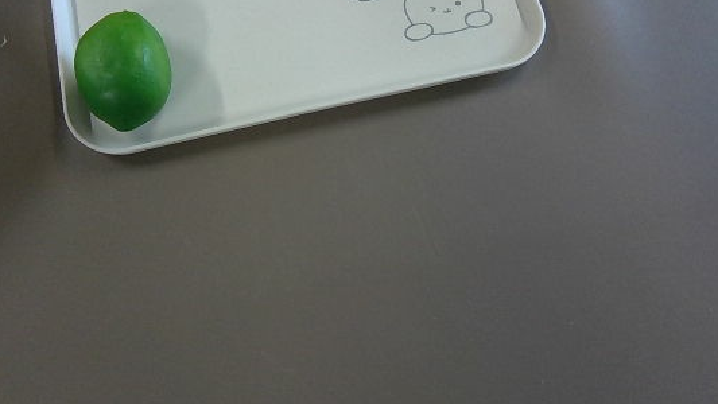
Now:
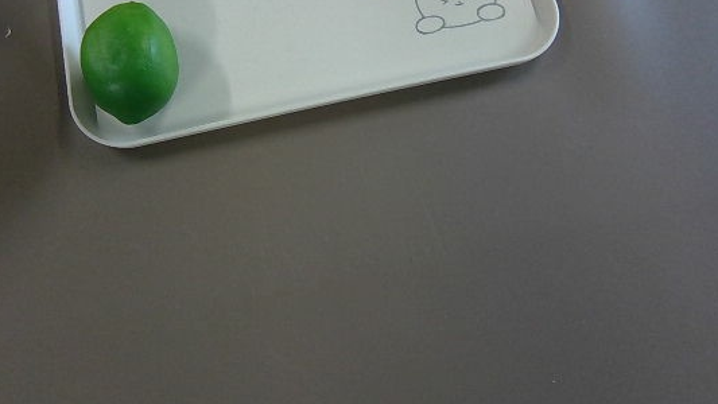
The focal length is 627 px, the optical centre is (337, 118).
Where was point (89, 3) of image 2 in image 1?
[83, 13]
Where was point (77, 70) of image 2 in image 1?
[71, 78]
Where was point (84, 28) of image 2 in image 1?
[78, 38]
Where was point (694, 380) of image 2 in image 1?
[680, 380]
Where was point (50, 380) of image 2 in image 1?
[45, 384]
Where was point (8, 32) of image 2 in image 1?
[4, 42]
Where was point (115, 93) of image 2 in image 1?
[108, 101]
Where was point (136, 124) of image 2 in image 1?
[130, 131]
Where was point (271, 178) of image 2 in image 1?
[263, 183]
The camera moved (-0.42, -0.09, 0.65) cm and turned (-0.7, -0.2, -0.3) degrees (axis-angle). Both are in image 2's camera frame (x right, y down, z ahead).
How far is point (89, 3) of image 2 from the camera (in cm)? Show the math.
In image 1: (83, 13)
Lens distortion: small
Without the rotation = (83, 13) rotated by (0.7, 0.2, 0.3) degrees = (86, 4)
Disparity in x = 86 - 89 = -3 px, too small to triangulate
Depth by eye ≈ 40.3 cm
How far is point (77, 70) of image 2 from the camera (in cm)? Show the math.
In image 1: (71, 78)
Lens distortion: small
Without the rotation = (71, 78) rotated by (0.7, 0.2, 0.3) degrees = (74, 69)
Disparity in x = 74 - 77 = -3 px, too small to triangulate
Depth by eye ≈ 38.2 cm
